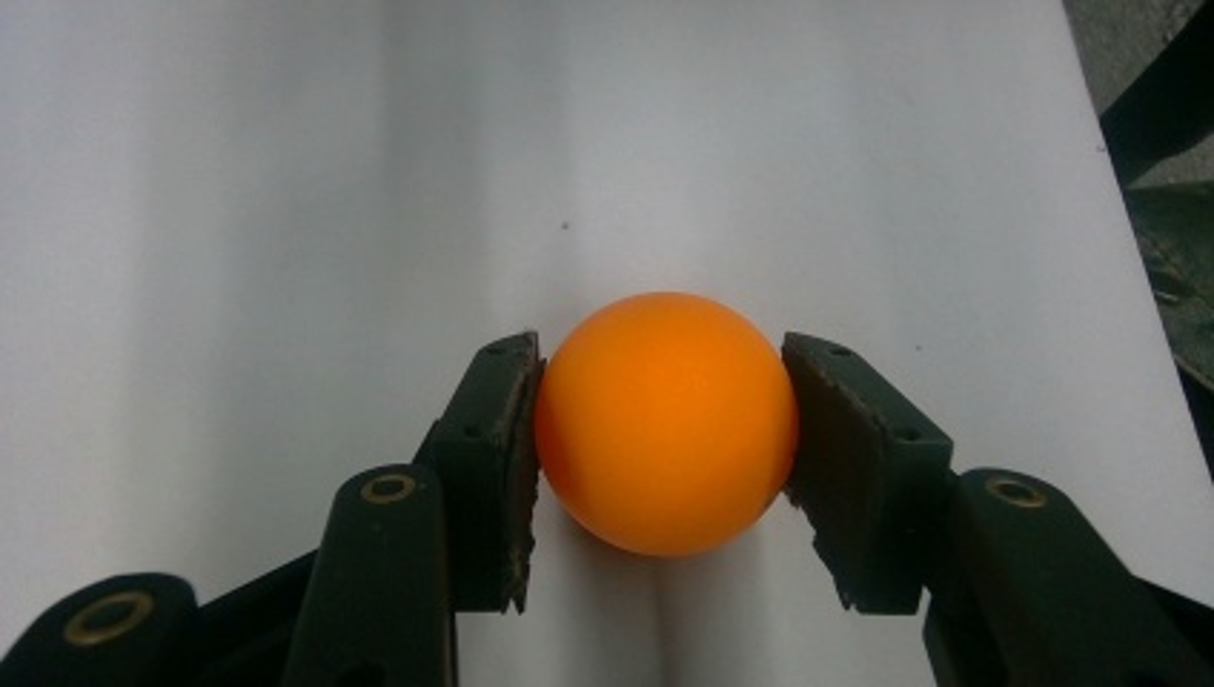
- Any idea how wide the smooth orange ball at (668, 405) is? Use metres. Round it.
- 0.04 metres
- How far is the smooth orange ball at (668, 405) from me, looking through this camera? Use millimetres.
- 76 millimetres
